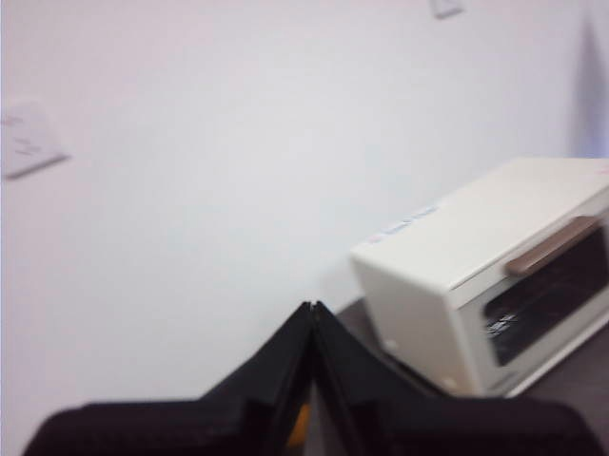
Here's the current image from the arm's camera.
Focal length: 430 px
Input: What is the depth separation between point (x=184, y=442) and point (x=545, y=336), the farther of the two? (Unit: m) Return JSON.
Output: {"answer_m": 0.491}
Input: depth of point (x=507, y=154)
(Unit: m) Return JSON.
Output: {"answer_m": 1.074}
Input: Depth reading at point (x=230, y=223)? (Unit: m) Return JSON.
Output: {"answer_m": 0.758}
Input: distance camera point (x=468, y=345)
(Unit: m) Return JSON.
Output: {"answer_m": 0.478}
